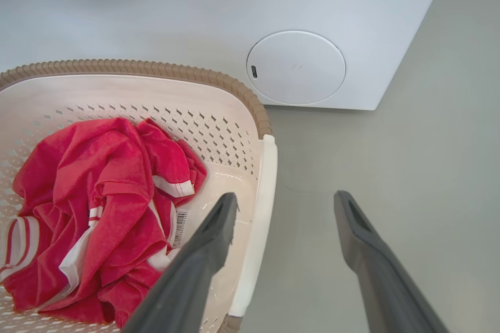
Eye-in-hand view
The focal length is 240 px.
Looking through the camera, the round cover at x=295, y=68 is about 28.4 centimetres away.
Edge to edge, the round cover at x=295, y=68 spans 11.6 centimetres.
